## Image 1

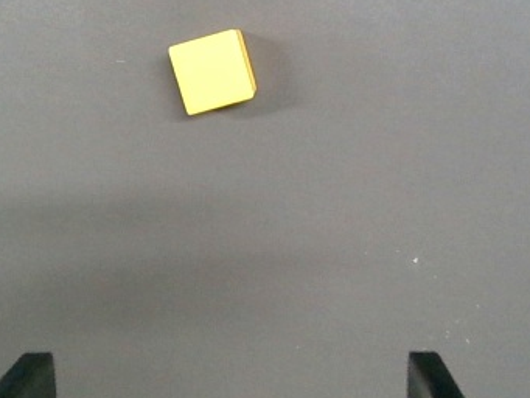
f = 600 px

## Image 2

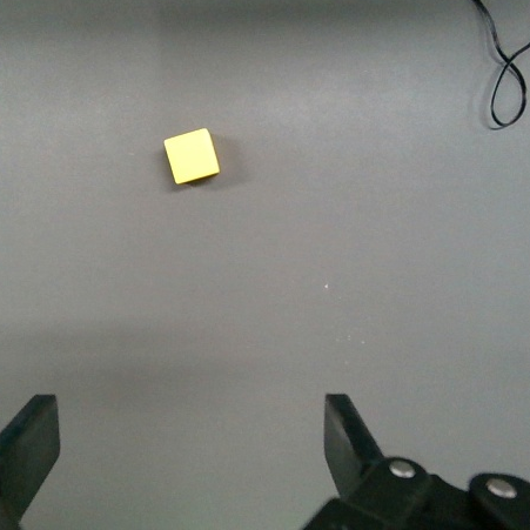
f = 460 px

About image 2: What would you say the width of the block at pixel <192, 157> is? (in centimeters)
about 5.4 centimetres

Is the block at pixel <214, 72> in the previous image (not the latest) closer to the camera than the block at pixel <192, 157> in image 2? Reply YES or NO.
YES

